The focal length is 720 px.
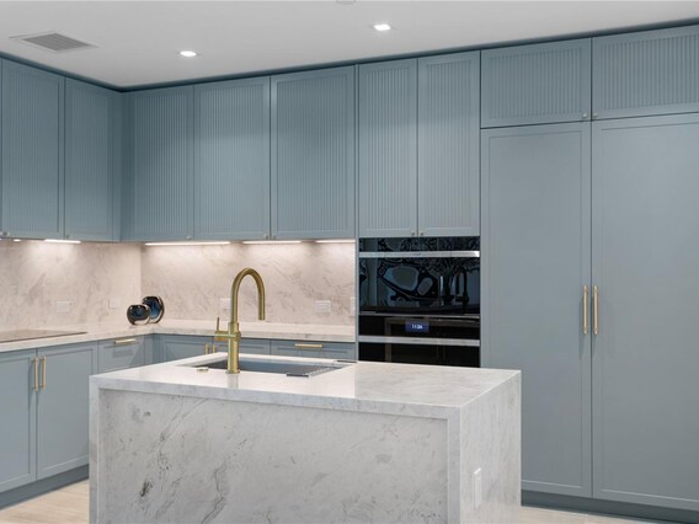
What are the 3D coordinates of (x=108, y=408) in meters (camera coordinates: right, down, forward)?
(-0.95, 0.58, 2.87)

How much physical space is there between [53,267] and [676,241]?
4013 mm

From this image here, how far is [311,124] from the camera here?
4.70m

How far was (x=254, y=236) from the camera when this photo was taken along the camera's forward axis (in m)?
4.89

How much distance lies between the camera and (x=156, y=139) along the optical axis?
525cm

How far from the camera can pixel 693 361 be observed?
3.72 m

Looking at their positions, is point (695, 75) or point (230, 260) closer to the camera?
point (695, 75)

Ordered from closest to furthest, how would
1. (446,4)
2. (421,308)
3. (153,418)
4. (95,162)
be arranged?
(153,418), (446,4), (421,308), (95,162)

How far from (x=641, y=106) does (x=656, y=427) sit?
1.70 metres

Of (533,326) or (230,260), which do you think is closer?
(533,326)

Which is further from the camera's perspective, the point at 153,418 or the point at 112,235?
the point at 112,235

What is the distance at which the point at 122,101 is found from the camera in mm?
5334

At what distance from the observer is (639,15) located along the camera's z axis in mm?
3661

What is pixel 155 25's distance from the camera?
3.87 metres

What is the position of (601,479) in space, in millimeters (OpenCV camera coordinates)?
(1364, 1177, 3903)

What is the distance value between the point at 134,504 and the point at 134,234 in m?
2.84

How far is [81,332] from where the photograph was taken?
461 centimetres

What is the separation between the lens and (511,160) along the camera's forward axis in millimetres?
4114

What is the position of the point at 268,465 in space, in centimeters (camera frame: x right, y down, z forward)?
(-29, 73, 259)

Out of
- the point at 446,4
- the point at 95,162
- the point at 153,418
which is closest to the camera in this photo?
the point at 153,418

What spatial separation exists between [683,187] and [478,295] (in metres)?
1.23

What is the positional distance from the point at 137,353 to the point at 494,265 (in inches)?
98.4

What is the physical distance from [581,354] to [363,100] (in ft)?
6.60
